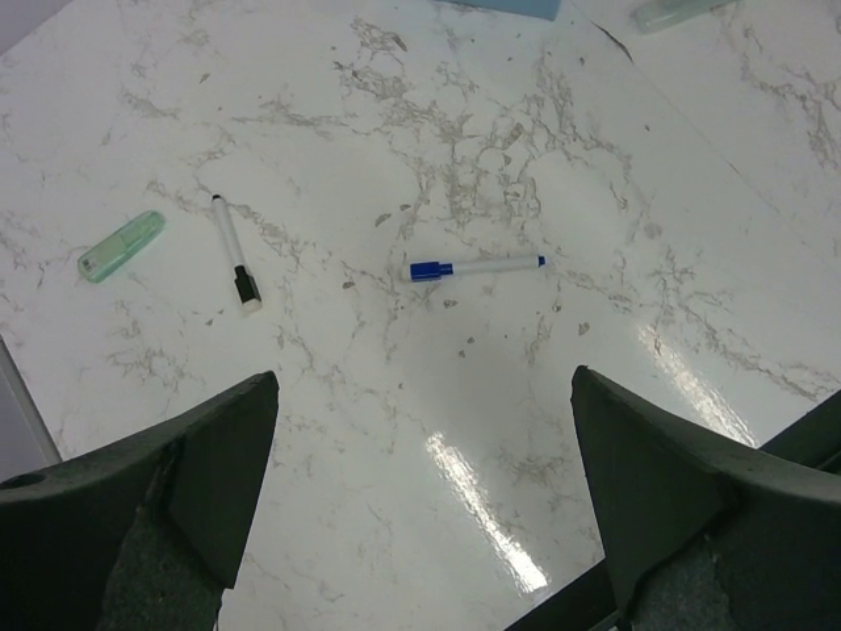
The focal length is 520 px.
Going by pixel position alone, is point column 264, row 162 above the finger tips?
Yes.

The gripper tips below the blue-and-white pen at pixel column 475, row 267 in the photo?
Yes.

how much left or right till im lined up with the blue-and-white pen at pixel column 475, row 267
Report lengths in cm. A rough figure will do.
I'd say 4 centimeters right.

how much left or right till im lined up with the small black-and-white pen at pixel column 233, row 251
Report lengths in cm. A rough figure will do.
I'd say 17 centimeters left.

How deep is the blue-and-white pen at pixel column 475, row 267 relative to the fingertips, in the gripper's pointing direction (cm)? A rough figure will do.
21 centimeters.

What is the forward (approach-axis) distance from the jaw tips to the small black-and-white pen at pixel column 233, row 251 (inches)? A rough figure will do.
10 inches ahead.

